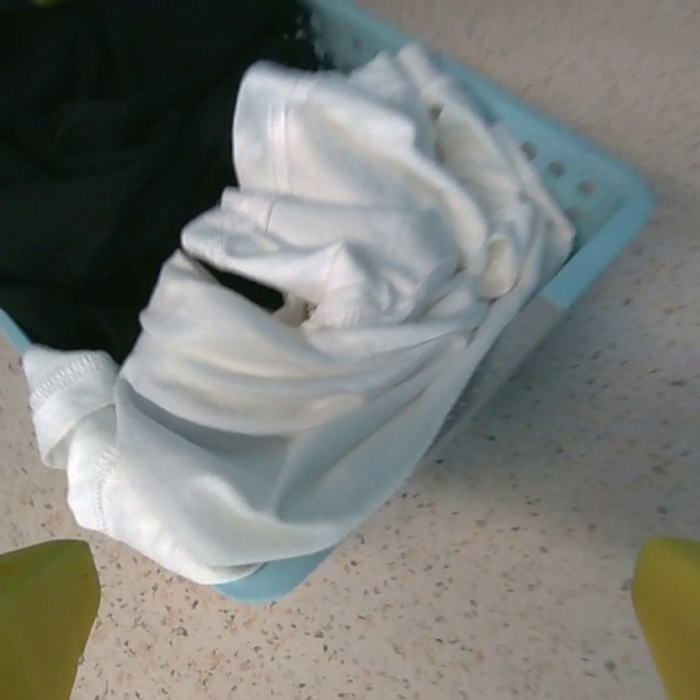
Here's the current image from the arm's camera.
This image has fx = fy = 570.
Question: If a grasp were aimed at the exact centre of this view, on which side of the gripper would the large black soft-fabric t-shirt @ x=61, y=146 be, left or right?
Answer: left

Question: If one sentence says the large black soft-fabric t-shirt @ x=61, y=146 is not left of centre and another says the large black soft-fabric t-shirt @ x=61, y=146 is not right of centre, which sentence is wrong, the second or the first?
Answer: the first

